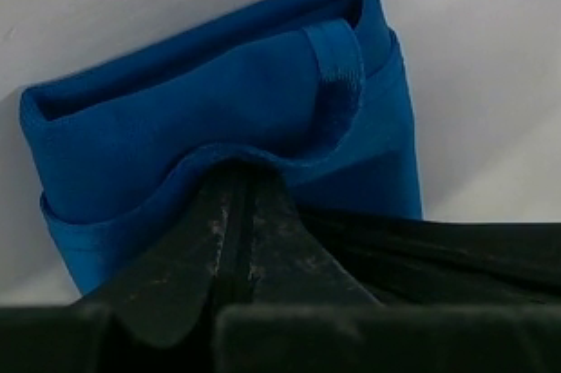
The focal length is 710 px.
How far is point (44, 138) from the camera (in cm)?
12.0
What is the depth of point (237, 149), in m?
0.13
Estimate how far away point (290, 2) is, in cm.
14.4
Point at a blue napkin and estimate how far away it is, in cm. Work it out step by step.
Position in the image: (290, 84)
Edges: (40, 177), (407, 89)
Size in pixels = sqrt((407 - 40)^2 + (177 - 89)^2) = 377 px
Physical size: about 7.8 cm
Distance from the camera = focal length * physical size / size in pixels = 710 * 7.8 / 377 = 14.7 cm
